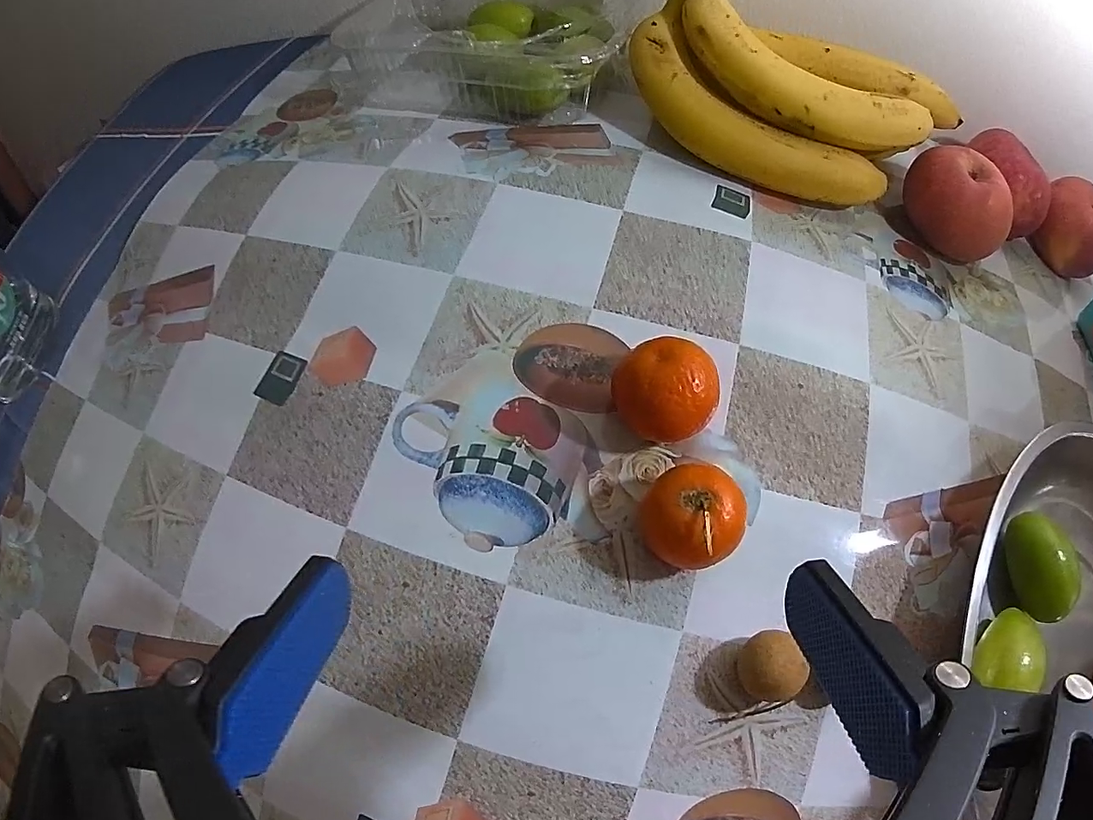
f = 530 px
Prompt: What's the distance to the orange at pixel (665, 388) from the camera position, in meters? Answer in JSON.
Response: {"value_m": 0.182}

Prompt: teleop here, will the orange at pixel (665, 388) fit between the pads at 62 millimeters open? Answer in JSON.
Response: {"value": true}

